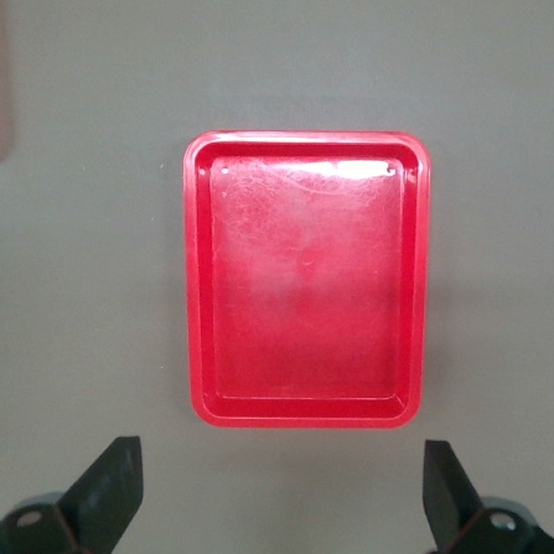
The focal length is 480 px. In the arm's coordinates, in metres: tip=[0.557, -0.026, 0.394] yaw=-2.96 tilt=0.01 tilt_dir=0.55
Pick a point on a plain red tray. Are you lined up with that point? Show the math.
Plain red tray: pixel (306, 285)
Going straight down, the gripper lands at: (309, 286)
Offset right in the image: about -0.003 m
Offset up in the image: about 0.002 m
Image right, in the arm's axes = (cos(yaw), sin(yaw)) = (cos(-2.96), sin(-2.96)) = (-0.984, -0.181)
Image up, in the arm's axes = (-sin(yaw), cos(yaw)) = (0.181, -0.984)
Move = offset right * image right + offset up * image up = -0.003 * (-0.984, -0.181) + 0.002 * (0.181, -0.984) = (0.003, -0.001) m
New position = tip + move = (0.557, -0.026) + (0.003, -0.001) = (0.560, -0.027) m
Distance to move = sqrt(0.003^2 + (-0.001)^2) = 0.003 m
Lined up (within 0.02 m)? 0.003 < 0.02, so yes
